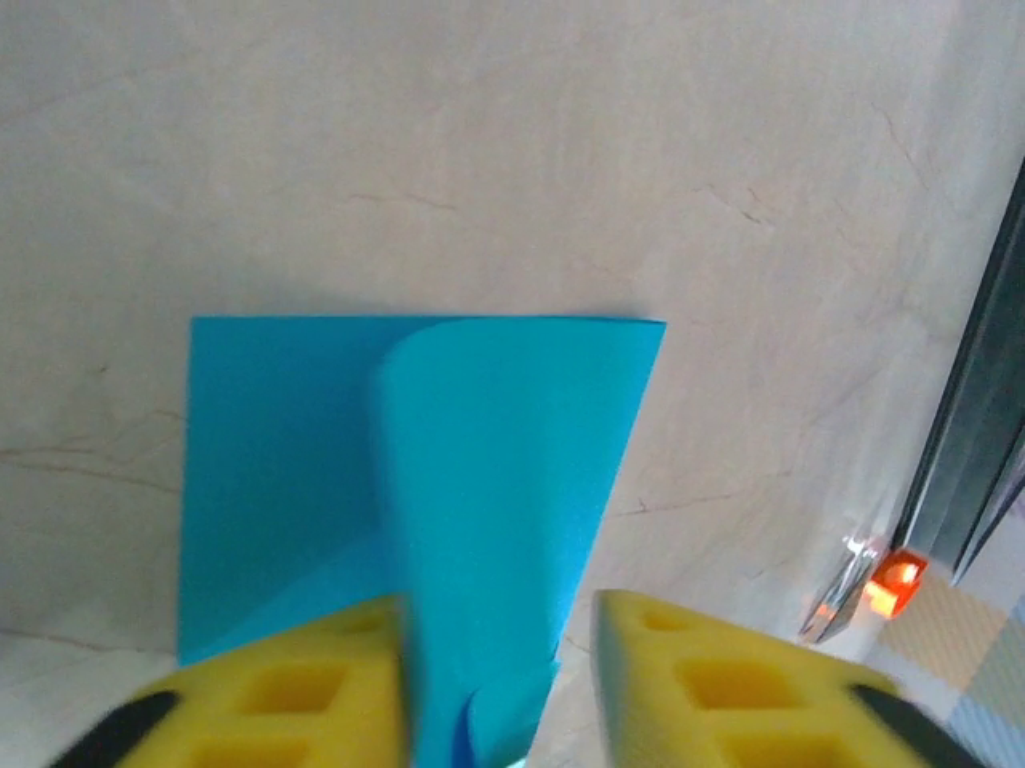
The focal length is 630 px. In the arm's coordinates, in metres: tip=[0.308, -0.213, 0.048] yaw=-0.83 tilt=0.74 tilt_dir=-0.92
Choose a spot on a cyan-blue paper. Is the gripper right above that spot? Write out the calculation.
Cyan-blue paper: pixel (428, 460)
Where the gripper would land: (426, 552)
Gap right in the image: about 0.004 m
Gap up in the image: about 0.015 m
Image right, in the arm's axes = (cos(yaw), sin(yaw)) = (cos(-0.83), sin(-0.83)) = (0.675, -0.738)
Image up, in the arm's axes = (-sin(yaw), cos(yaw)) = (0.738, 0.675)
Move = gap right * image right + gap up * image up = 0.004 * (0.675, -0.738) + 0.015 * (0.738, 0.675) = (0.014, 0.007) m
New position = tip + move = (0.308, -0.213) + (0.014, 0.007) = (0.322, -0.206) m
Distance to move = sqrt(0.014^2 + 0.007^2) = 0.016 m
Lined up (within 0.02 m)? 0.016 < 0.02, so yes
